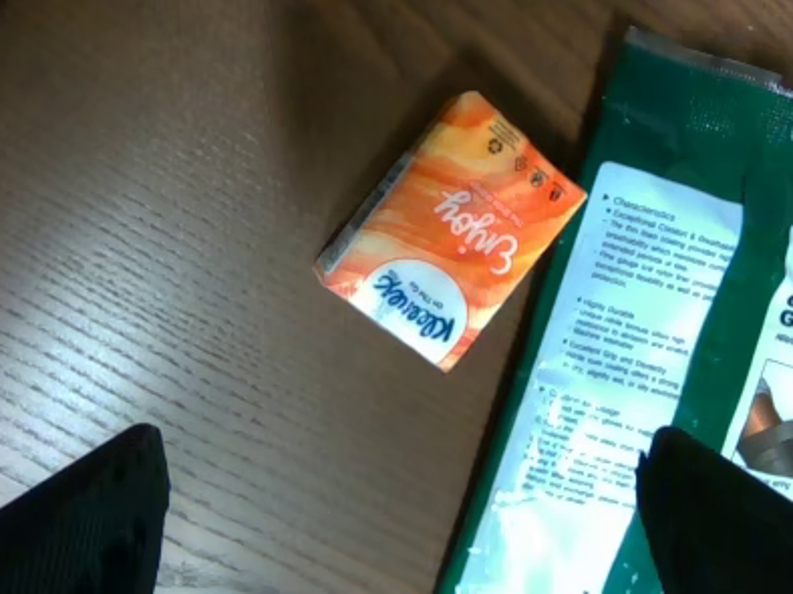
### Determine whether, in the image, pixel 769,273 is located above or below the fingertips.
above

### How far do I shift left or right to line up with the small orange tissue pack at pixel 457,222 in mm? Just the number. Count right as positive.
+19

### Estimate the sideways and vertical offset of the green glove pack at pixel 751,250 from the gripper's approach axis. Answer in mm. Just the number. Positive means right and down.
[+120, +30]

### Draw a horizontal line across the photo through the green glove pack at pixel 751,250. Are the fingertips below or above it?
below

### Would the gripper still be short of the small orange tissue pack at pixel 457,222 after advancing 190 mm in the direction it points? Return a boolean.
false

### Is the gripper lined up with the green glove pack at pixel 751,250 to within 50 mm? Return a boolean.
false

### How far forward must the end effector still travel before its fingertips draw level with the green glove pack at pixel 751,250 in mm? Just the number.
124

